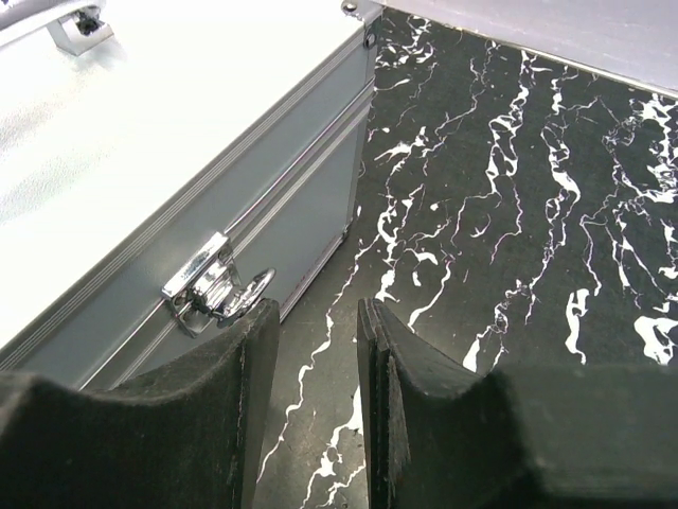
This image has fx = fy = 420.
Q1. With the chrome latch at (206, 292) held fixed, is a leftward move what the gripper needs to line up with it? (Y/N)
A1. Y

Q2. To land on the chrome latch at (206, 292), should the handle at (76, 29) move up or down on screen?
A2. down

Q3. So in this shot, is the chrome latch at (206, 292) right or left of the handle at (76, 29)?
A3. right

